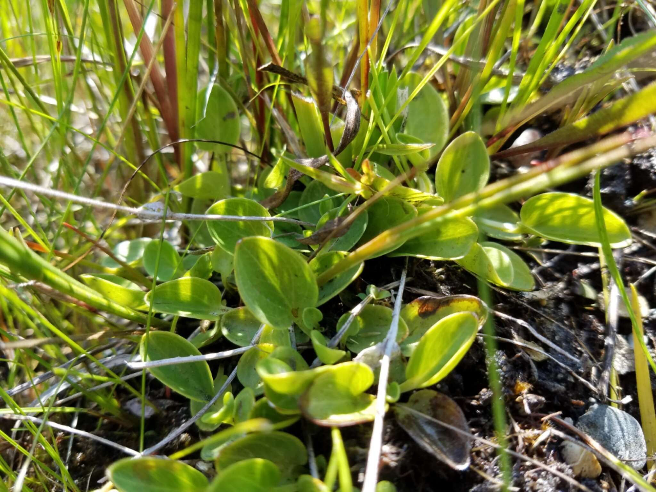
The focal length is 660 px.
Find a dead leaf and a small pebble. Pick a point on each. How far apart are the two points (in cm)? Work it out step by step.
Dead leaf: pixel (432, 430), depth ≈ 14.7 cm
Small pebble: pixel (615, 433), depth ≈ 15.8 cm
Difference across the image ≈ 4.6 cm
Depth difference = 15.8 − 14.7 = 1.1 cm
Straight-line distance = √(difference across the image² + depth difference²) = √(4.6² + 1.1²) = 4.7 cm
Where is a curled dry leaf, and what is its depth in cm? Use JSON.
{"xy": [323, 159], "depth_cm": 17.1}
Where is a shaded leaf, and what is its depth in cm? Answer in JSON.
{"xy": [274, 281], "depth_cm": 15.8}
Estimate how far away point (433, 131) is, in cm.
19.4
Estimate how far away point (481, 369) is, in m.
0.164
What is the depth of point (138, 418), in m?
0.178
